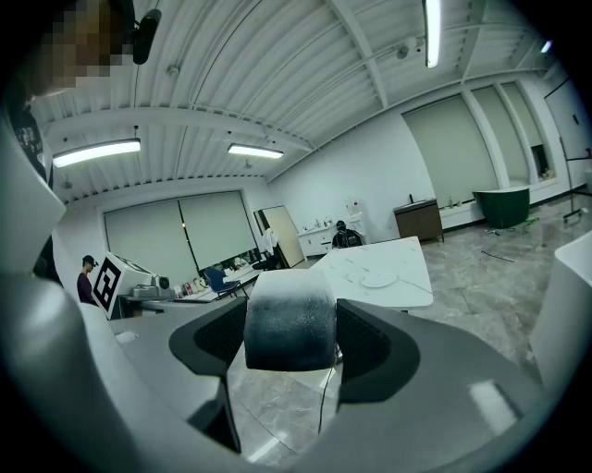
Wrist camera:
(1) quick q: point (309,263) under 2 m from the cam? Answer yes or no.
Solution: No
(2) What is the direct line distance between point (350,182) and point (390,139)?
Solution: Somewhere around 1.29 m.
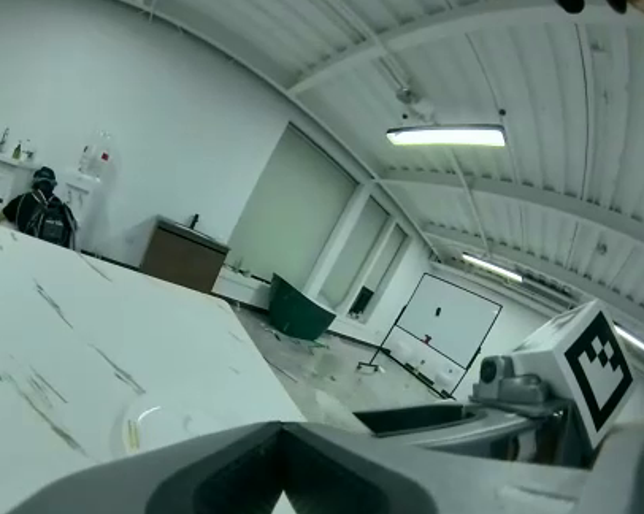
(3) quick q: point (449,116) under 4.7 m from the cam? Answer yes or no.
Solution: Yes
(4) What is the direct line distance between point (292,262) and point (340,340)?
Solution: Somewhere around 1.85 m.
